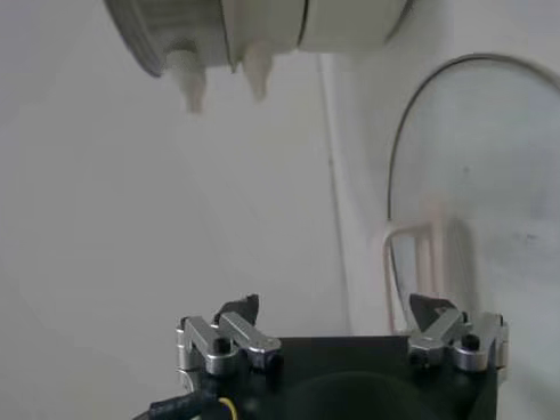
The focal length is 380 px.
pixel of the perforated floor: Perforated floor not visible.
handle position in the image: (x=389, y=271)
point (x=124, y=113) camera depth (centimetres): 62
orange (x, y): No orange visible.
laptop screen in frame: No.
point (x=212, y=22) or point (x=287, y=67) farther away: point (x=287, y=67)
